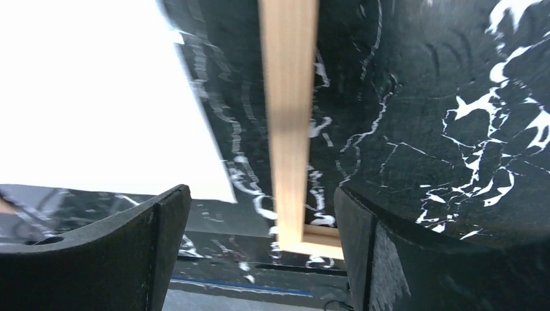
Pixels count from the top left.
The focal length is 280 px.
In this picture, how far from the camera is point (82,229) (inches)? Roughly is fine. Close to 3 inches.
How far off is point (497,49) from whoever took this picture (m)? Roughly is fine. Maybe 0.12 metres.
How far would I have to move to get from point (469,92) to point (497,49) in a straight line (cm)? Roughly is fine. Close to 2 centimetres.
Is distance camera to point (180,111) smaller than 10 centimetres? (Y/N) N
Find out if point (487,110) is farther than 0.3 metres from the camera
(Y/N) N
